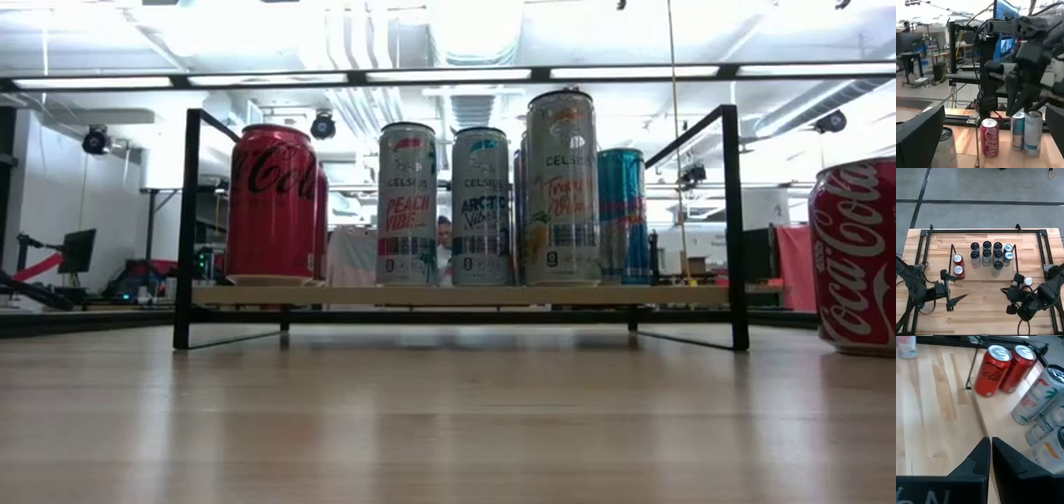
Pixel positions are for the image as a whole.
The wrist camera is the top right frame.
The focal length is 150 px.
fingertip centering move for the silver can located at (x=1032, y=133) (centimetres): 15.6 right, 26.0 down
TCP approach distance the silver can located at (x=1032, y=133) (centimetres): 31.4
